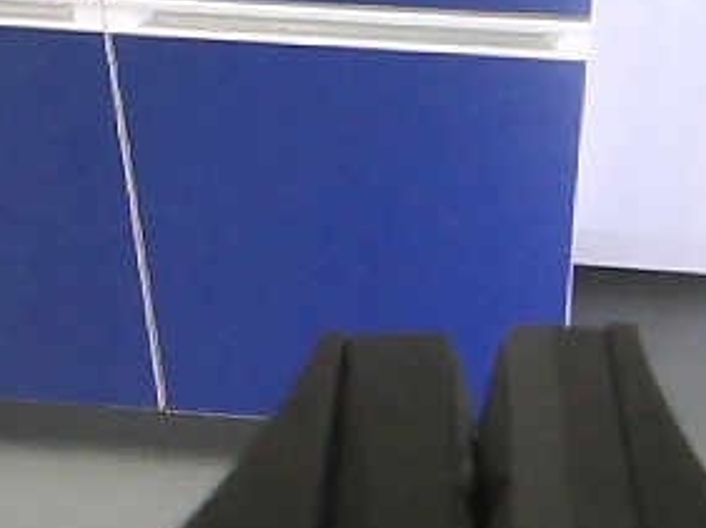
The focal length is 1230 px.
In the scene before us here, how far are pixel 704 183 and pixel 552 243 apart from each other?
0.413 metres

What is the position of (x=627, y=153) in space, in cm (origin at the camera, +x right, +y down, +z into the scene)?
(31.2, -12.3, 138.2)

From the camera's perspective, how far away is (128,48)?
100.4 cm

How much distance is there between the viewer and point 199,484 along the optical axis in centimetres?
129.7

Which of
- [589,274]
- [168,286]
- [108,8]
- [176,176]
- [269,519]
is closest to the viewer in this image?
[269,519]

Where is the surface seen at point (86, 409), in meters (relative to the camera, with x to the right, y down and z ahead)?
(-0.279, 0.150, 1.377)

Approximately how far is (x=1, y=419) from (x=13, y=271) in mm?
263

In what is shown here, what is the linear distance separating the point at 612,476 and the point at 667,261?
142.2cm

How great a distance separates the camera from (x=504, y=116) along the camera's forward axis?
0.987 metres

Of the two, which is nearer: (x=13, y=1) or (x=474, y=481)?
(x=474, y=481)

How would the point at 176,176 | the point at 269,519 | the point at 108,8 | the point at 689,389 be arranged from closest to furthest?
the point at 269,519 < the point at 108,8 < the point at 176,176 < the point at 689,389

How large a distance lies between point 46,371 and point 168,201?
9.91 inches

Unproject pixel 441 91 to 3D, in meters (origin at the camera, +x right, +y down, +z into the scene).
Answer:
(0.071, -0.138, 0.983)

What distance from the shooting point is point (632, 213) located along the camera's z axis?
4.702 feet

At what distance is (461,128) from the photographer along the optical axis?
100.2 cm

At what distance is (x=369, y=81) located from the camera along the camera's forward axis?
98.7cm

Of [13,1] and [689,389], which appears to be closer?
[13,1]

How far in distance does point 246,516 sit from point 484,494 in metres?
0.019

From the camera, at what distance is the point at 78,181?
109.5 cm

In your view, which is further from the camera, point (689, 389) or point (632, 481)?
point (689, 389)

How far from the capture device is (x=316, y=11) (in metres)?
0.957

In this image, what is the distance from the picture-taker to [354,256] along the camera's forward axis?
110.0cm

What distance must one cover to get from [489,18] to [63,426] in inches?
26.88
